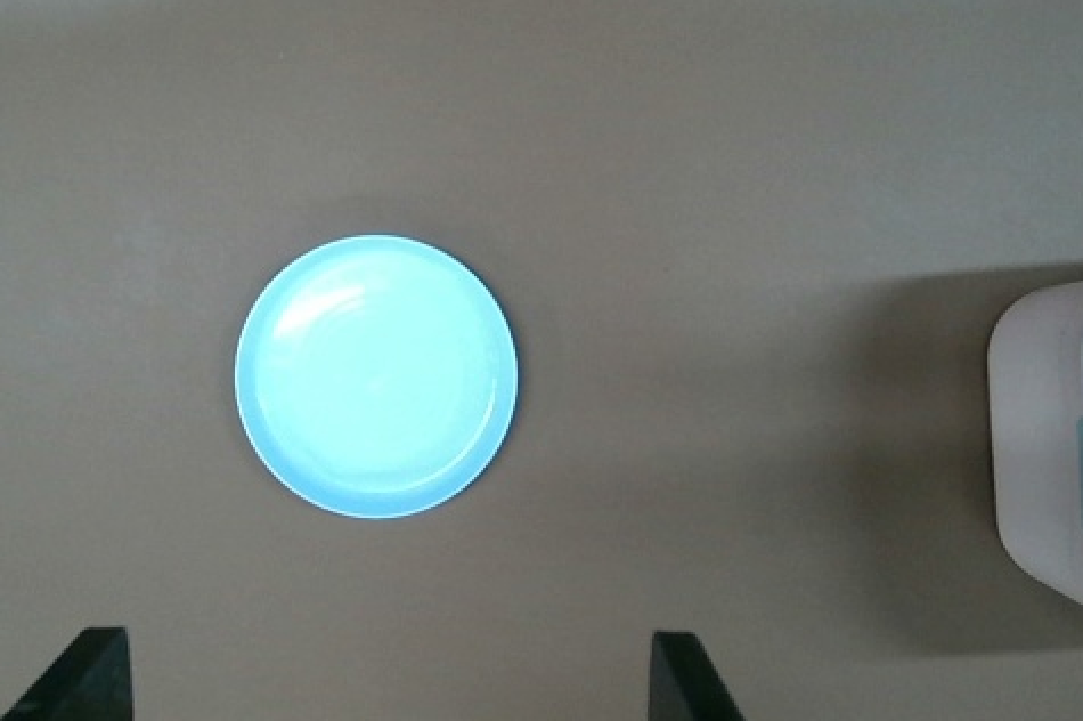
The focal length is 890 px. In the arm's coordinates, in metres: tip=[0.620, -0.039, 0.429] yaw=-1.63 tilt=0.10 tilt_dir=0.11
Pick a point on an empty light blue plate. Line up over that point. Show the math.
Empty light blue plate: pixel (375, 375)
Going straight down, the gripper lands at: (442, 447)
Offset right in the picture: about -0.045 m
Offset up in the picture: about 0.049 m
Picture right, in the arm's axes = (cos(yaw), sin(yaw)) = (cos(-1.63), sin(-1.63)) = (-0.059, -0.998)
Picture up, in the arm's axes = (-sin(yaw), cos(yaw)) = (0.998, -0.059)
Move = offset right * picture right + offset up * picture up = -0.045 * (-0.059, -0.998) + 0.049 * (0.998, -0.059) = (0.052, 0.042) m
Target = tip + move = (0.620, -0.039) + (0.052, 0.042) = (0.672, 0.003) m
Length of the move = sqrt(0.052^2 + 0.042^2) = 0.067 m
Already lined up (within 0.02 m)? 0.067 >= 0.02, so no
